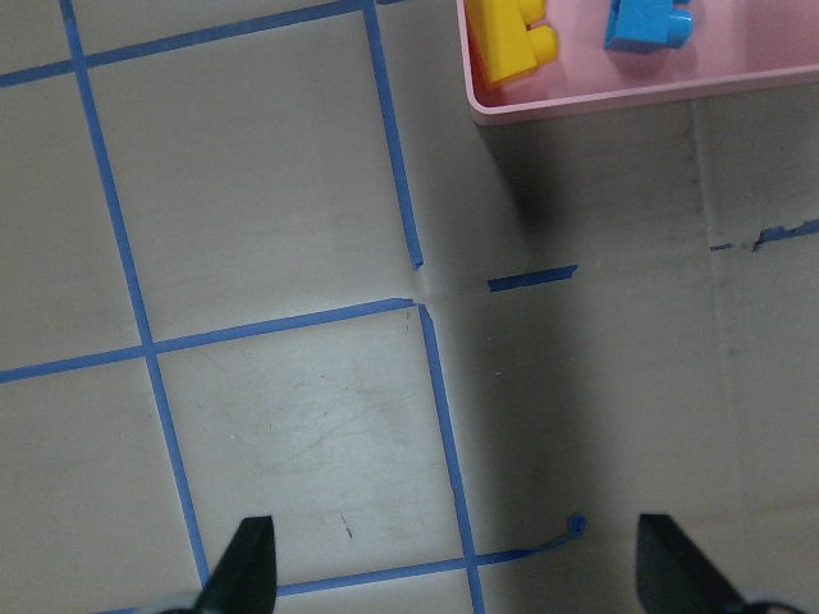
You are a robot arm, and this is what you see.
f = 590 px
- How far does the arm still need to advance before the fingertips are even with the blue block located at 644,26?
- 295mm
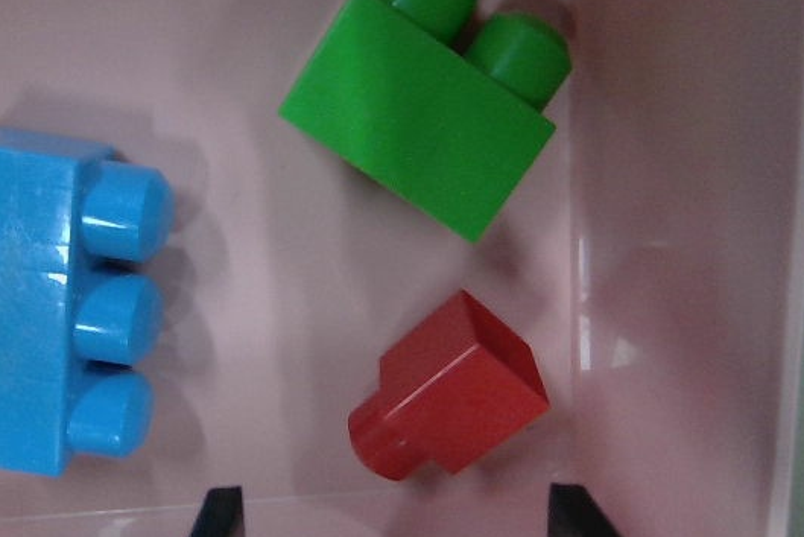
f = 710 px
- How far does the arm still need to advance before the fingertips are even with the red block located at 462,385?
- 40mm
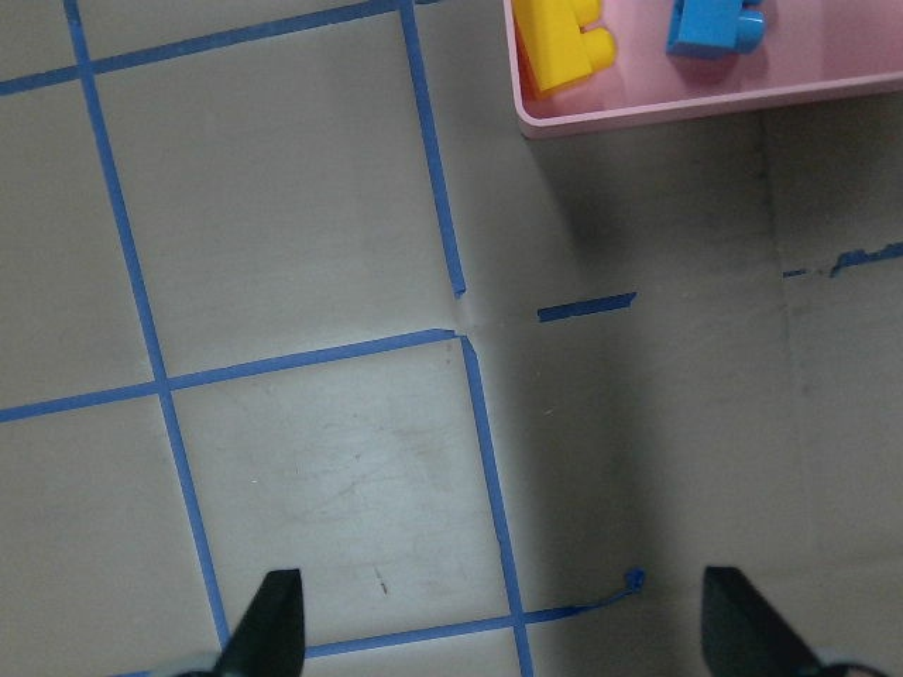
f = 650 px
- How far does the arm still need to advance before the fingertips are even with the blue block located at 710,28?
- 294mm
